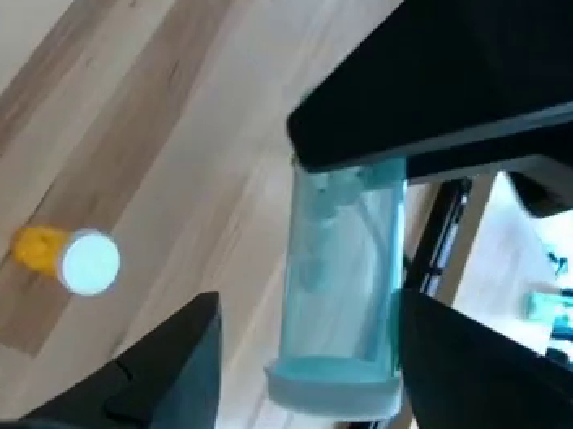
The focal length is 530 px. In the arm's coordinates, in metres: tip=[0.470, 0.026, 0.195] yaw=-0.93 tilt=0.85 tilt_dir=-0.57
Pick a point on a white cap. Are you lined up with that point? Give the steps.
White cap: pixel (88, 264)
Spot straight below the gripper: (300, 306)
Gap right in the image ≈ 0.023 m, after correcting for the viewing angle (in raw pixels, the point is left of the landing spot)
Gap up in the image ≈ -0.010 m, after correcting for the viewing angle (in raw pixels, the point is above the landing spot)
Image right, in the arm's axes = (cos(yaw), sin(yaw)) = (cos(-0.93), sin(-0.93)) = (0.598, -0.802)
Image up, in the arm's axes = (-sin(yaw), cos(yaw)) = (0.802, 0.598)
Move = gap right · image right + gap up · image up = 0.023 · (0.598, -0.802) + (-0.010) · (0.802, 0.598) = (0.006, -0.024) m
Target = tip + move = (0.470, 0.026) + (0.006, -0.024) = (0.476, 0.002) m
Distance to move = √(0.006² + (-0.024)²) = 0.025 m
Lined up (within 0.02 m)? 0.025 ≥ 0.02, so no
